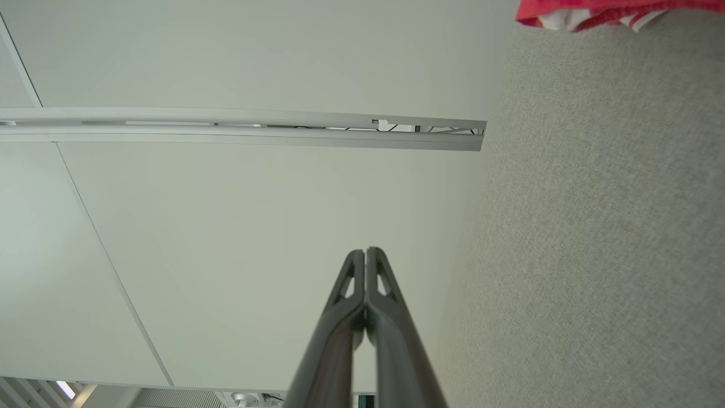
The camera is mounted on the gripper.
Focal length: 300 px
[request] Seen from the camera, which is farther off, the surface at 641,262 or the surface at 60,130?
[reply] the surface at 60,130
[request] In this picture, how far from the camera is the surface at 148,187?
[reply] 76.1 centimetres
[request] Give me the depth of the surface at 24,336.
[reply] 100.8 centimetres
[request] At what distance from the camera does the surface at 212,11 appear?
[reply] 59.9 centimetres
[request] What's the distance between the surface at 212,11 and the surface at 60,130?
[reply] 48.1 centimetres
[request] Which one's nearer, the surface at 221,364 or the surface at 542,333?
[reply] the surface at 542,333
